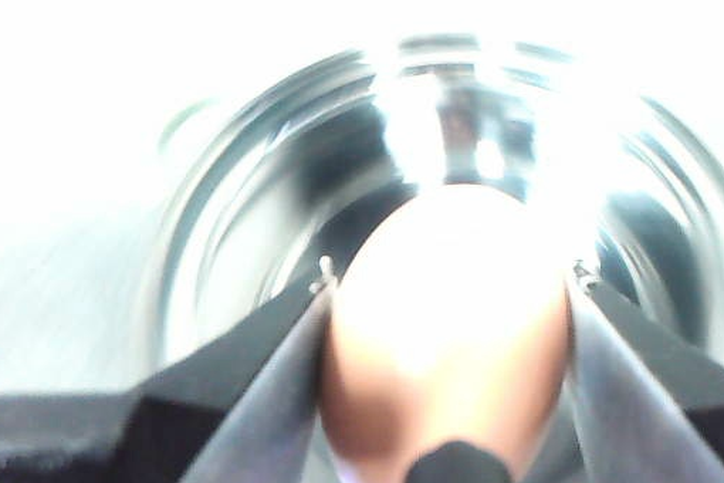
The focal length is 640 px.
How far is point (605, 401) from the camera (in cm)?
11.4
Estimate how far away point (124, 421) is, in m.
0.065
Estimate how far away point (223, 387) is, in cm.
8.7
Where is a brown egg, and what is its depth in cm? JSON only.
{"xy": [446, 345], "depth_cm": 10.1}
